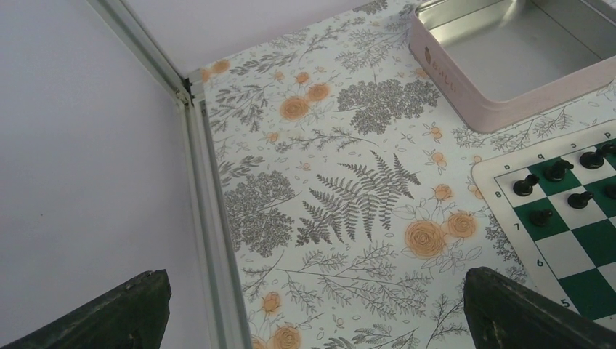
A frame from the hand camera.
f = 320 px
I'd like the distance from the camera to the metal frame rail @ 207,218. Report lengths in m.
0.410 meters
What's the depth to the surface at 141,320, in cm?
8.1 centimeters
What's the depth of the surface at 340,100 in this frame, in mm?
427 millimeters
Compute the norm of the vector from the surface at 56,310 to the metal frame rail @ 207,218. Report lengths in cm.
21.4 centimeters
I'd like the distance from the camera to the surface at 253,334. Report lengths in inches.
12.5 inches
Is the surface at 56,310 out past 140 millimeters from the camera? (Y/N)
Y
